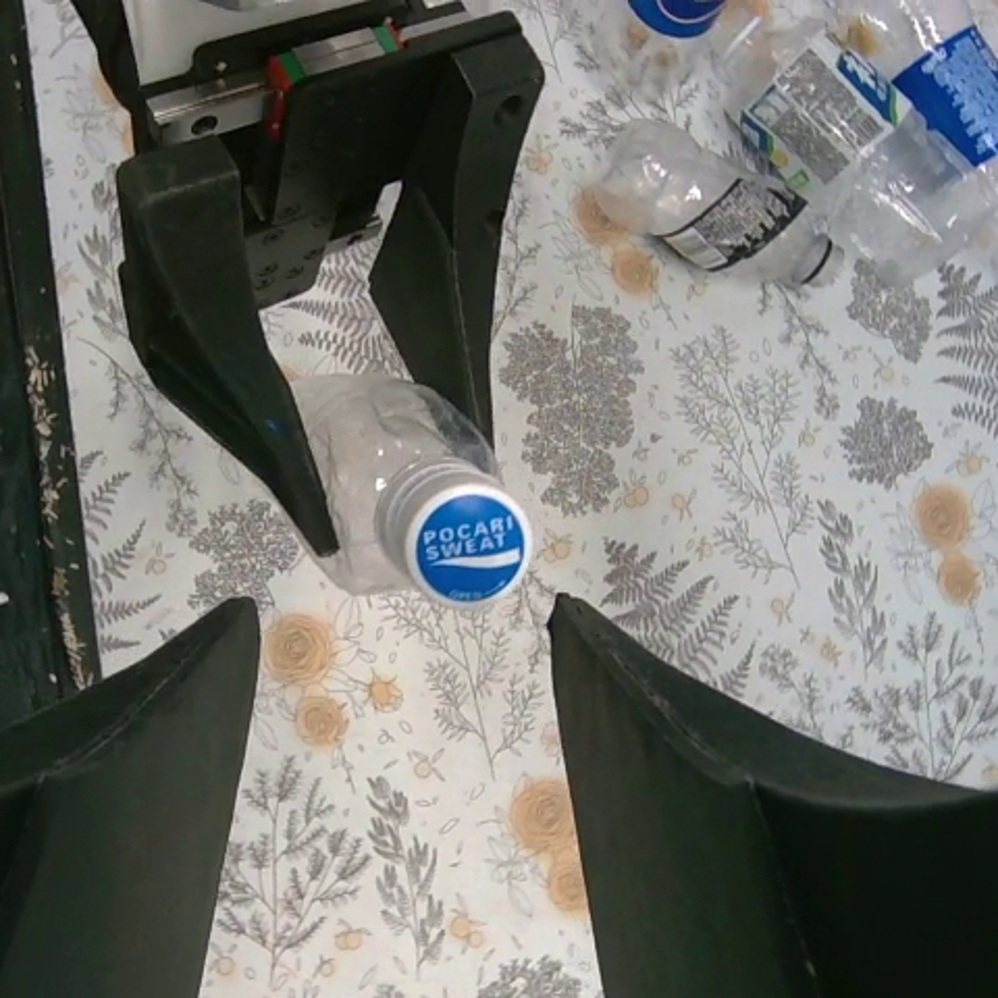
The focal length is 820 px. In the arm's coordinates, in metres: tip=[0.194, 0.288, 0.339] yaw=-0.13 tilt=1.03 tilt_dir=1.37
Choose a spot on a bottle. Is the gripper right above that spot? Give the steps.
Bottle: pixel (427, 520)
Where the gripper would land: (344, 629)
Error right in the picture ~ 0.007 m
Error up in the picture ~ 0.020 m
Picture right, in the arm's axes = (cos(yaw), sin(yaw)) = (cos(-0.13), sin(-0.13)) = (0.992, -0.130)
Picture up, in the arm's axes = (-sin(yaw), cos(yaw)) = (0.130, 0.992)
Move = error right * picture right + error up * picture up = 0.007 * (0.992, -0.130) + 0.020 * (0.130, 0.992) = (0.010, 0.019) m
Target = tip + move = (0.194, 0.288) + (0.010, 0.019) = (0.204, 0.307) m
Length of the move = sqrt(0.010**2 + 0.019**2) = 0.021 m
Lined up (within 0.02 m)? 0.021 >= 0.02, so no
